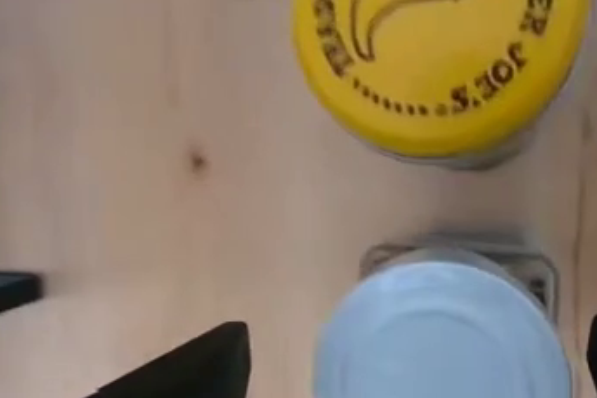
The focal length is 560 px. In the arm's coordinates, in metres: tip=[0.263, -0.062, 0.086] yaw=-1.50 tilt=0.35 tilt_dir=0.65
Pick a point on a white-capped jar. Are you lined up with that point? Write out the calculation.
White-capped jar: pixel (445, 376)
Going straight down, the gripper lands at: (422, 350)
Error right in the picture ≈ 0.005 m
Error up in the picture ≈ 0.000 m
Picture right, in the arm's axes = (cos(yaw), sin(yaw)) = (cos(-1.50), sin(-1.50)) = (0.071, -0.997)
Picture up, in the arm's axes = (-sin(yaw), cos(yaw)) = (0.997, 0.071)
Move = error right · picture right + error up · picture up = 0.005 · (0.071, -0.997) + 0.000 · (0.997, 0.071) = (0.000, -0.005) m
Target = tip + move = (0.263, -0.062) + (0.000, -0.005) = (0.263, -0.067) m
Distance to move = √(0.000² + (-0.005)²) = 0.005 m
Lined up (within 0.02 m)? 0.005 < 0.02, so yes
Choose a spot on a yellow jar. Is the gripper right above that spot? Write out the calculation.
Yellow jar: pixel (439, 39)
Going straight down, the gripper lands at: (422, 350)
Error right in the picture ≈ 0.005 m
Error up in the picture ≈ 0.054 m
Picture right, in the arm's axes = (cos(yaw), sin(yaw)) = (cos(-1.50), sin(-1.50)) = (0.071, -0.997)
Picture up, in the arm's axes = (-sin(yaw), cos(yaw)) = (0.997, 0.071)
Move = error right · picture right + error up · picture up = 0.005 · (0.071, -0.997) + 0.054 · (0.997, 0.071) = (0.054, -0.001) m
Target = tip + move = (0.263, -0.062) + (0.054, -0.001) = (0.317, -0.063) m
Distance to move = √(0.054² + (-0.001)²) = 0.054 m
Lined up (within 0.02 m)? 0.054 ≥ 0.02, so no
